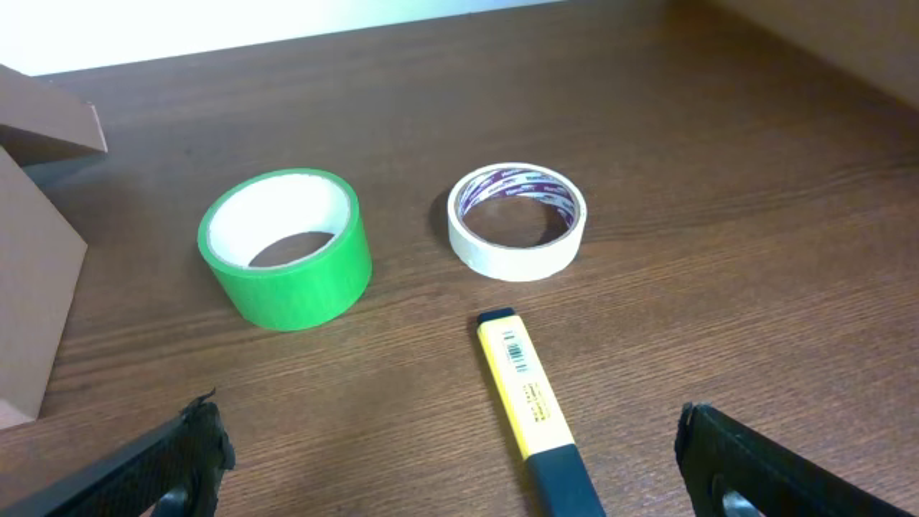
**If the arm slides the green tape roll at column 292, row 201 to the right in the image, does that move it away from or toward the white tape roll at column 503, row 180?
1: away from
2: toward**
2

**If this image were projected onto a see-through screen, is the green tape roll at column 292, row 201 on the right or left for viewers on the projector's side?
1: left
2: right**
1

